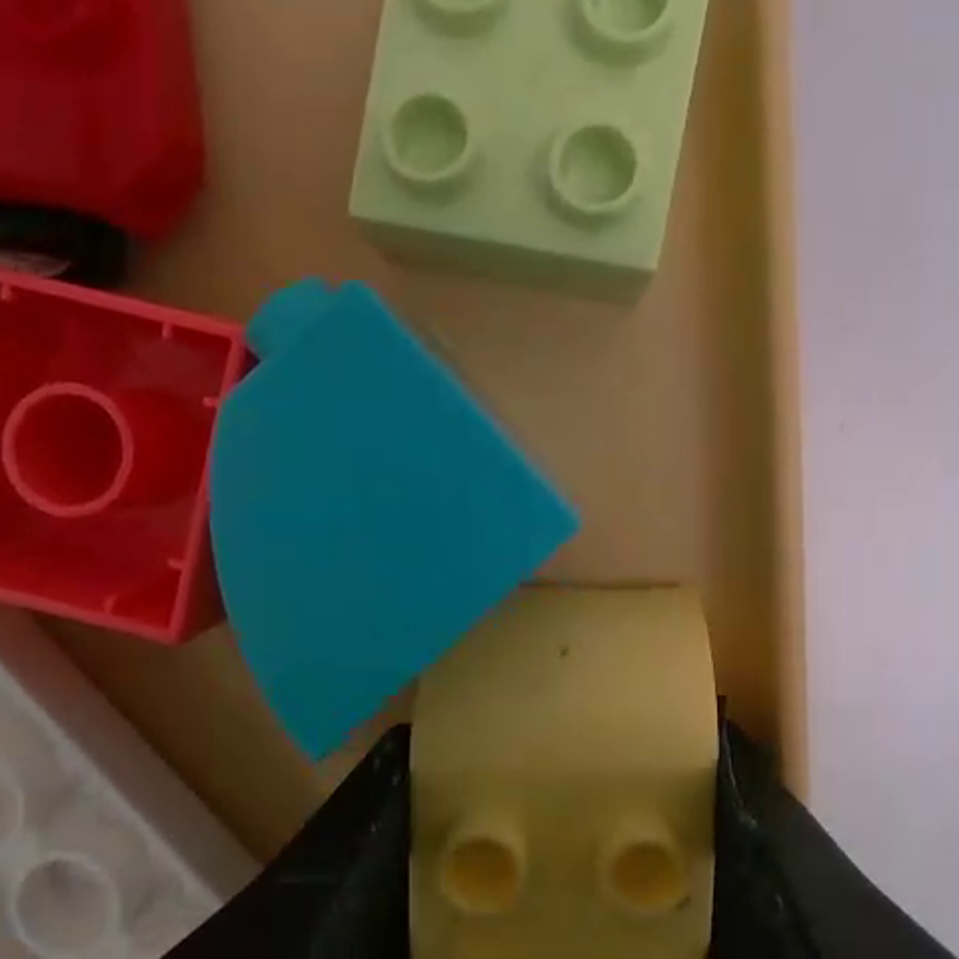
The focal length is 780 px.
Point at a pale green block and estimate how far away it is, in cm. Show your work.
Position in the image: (526, 150)
Edge pixels: (368, 97), (677, 153)
Apparent span = √((677 - 368)² + (153 - 97)²) = 314 px
Actual span ≈ 3.1 cm
Distance from the camera = focal length · actual span / apparent span = 780 · 3.1 / 314 = 7.7 cm
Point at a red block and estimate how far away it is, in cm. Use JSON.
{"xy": [66, 452], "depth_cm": 8.1}
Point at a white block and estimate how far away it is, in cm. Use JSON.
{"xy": [44, 860], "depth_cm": 9.0}
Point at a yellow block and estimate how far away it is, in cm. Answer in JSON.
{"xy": [564, 690], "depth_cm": 8.2}
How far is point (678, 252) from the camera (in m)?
0.096
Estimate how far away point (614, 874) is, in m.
0.077
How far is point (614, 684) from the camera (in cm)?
8.2
